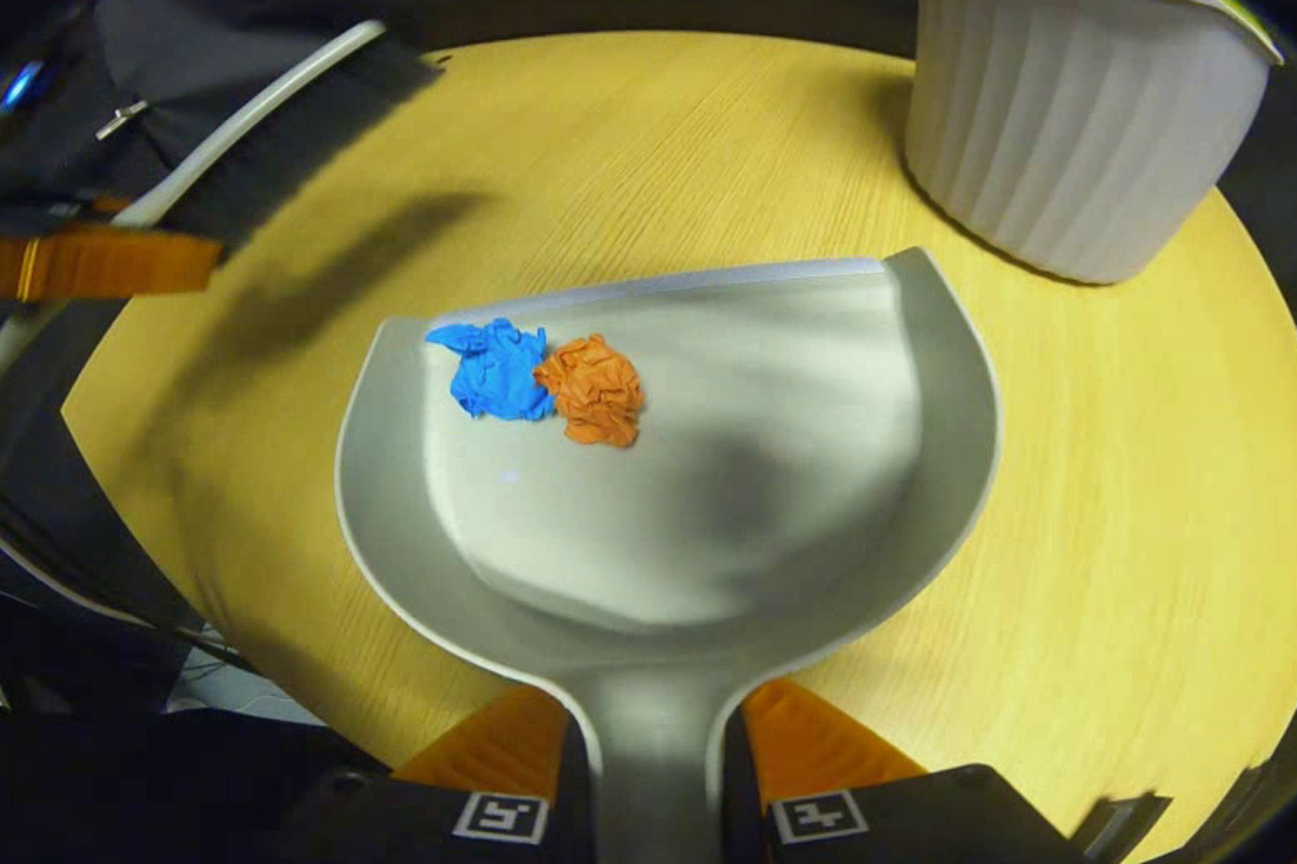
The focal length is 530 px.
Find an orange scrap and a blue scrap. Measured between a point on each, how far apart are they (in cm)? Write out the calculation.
Orange scrap: at (590, 378), depth ≈ 17.0 cm
Blue scrap: at (500, 353), depth ≈ 17.8 cm
Offset in the image plane ≈ 3.5 cm
Depth offset = 17.8 − 17.0 = 0.8 cm
Distance = √(offset in the image plane² + depth offset²) = √(3.5² + 0.8²) = 3.6 cm
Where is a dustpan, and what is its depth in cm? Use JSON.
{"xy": [641, 573], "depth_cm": 14.9}
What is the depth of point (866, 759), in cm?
7.6
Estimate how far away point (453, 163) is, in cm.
28.0
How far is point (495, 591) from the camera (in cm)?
15.0
